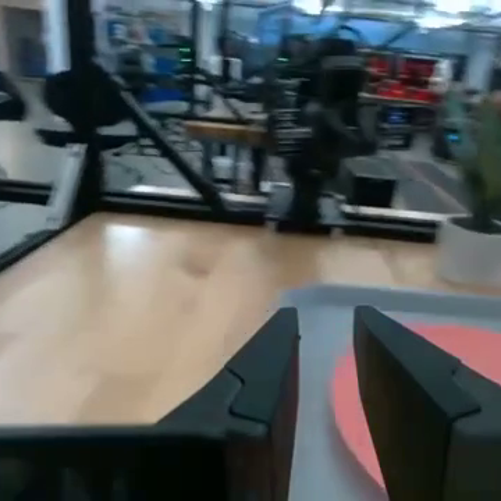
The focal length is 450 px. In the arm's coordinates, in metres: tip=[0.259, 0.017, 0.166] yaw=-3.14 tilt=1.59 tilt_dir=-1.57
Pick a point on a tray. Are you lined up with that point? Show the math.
Tray: at (329, 478)
Spot straight below the gripper: below the image
Gap right in the image ~ 0.029 m
Gap up in the image ~ 0.125 m
Image right, in the arm's axes = (cos(yaw), sin(yaw)) = (cos(-3.14), sin(-3.14)) = (-1.000, -0.002)
Image up, in the arm's axes = (-sin(yaw), cos(yaw)) = (0.002, -1.000)
Move = gap right * image right + gap up * image up = 0.029 * (-1.000, -0.002) + 0.125 * (0.002, -1.000) = (-0.029, -0.125) m
Goal = tip + move = (0.259, 0.017) + (-0.029, -0.125) = (0.230, -0.108) m
Distance to move = sqrt((-0.029)**2 + (-0.125)**2) = 0.128 m
Lined up (within 0.02 m)? 0.128 >= 0.02, so no
